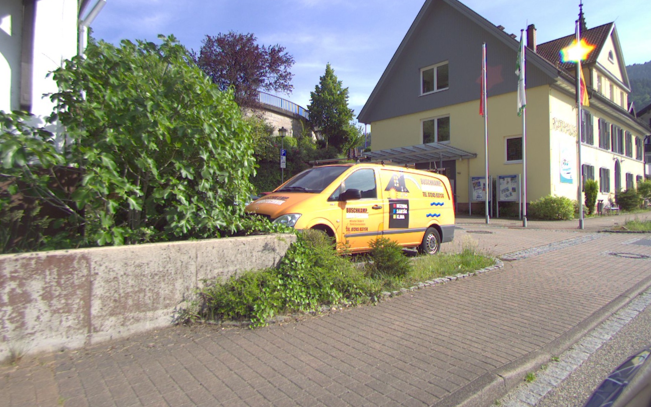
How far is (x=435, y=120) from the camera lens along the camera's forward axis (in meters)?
24.4

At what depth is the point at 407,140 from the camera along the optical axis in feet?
85.4

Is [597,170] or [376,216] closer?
[376,216]

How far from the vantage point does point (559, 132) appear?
65.8ft

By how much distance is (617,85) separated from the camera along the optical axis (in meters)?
29.2

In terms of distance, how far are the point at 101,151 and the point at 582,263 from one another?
347 inches

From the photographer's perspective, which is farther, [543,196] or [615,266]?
[543,196]

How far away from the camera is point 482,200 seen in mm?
21185

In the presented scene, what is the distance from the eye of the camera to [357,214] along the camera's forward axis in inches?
267

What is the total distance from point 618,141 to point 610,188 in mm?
4511

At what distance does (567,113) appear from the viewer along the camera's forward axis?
823 inches

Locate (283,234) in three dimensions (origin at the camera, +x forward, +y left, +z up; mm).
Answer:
(4881, 536, -378)

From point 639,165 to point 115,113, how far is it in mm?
39863

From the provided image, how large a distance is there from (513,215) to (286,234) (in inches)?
735

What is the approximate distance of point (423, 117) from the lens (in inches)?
988

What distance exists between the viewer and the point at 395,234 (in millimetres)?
7454

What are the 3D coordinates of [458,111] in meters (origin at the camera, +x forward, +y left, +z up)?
(23.16, -8.06, 5.40)

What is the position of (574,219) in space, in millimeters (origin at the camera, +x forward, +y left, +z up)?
(18306, -11687, -738)

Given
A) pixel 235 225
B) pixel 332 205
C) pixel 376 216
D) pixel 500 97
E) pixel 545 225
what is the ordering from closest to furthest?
1. pixel 235 225
2. pixel 332 205
3. pixel 376 216
4. pixel 545 225
5. pixel 500 97

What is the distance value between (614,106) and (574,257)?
2234 cm

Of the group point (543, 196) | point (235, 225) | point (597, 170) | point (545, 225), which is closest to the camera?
point (235, 225)

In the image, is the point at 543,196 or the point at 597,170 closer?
the point at 543,196

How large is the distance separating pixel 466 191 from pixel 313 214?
18875 millimetres
